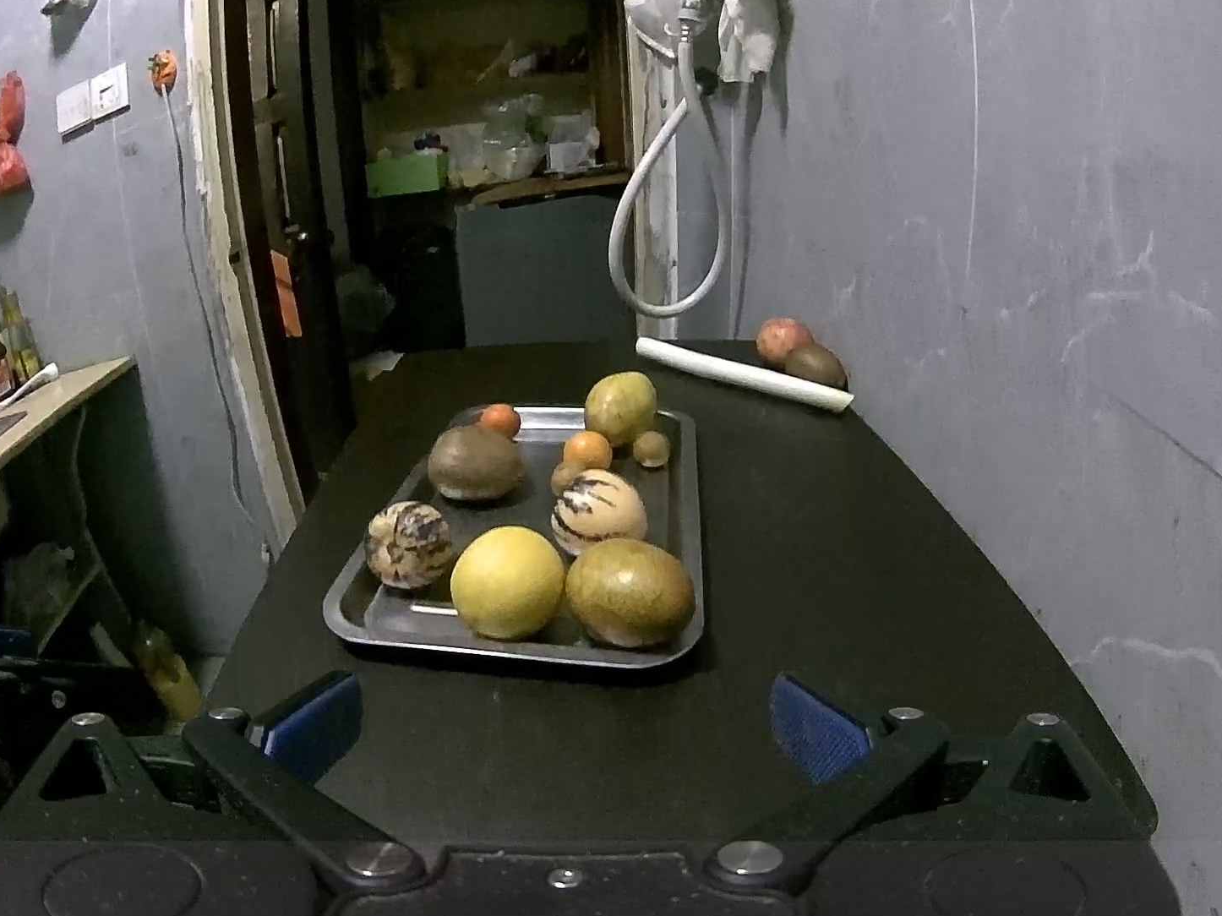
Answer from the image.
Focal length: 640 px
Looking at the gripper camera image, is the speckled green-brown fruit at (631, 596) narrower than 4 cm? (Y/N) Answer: N
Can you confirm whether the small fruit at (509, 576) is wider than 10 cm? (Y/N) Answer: N
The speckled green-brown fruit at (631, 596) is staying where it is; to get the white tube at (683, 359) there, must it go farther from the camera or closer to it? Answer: closer
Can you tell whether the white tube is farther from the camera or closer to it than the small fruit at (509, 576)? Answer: farther
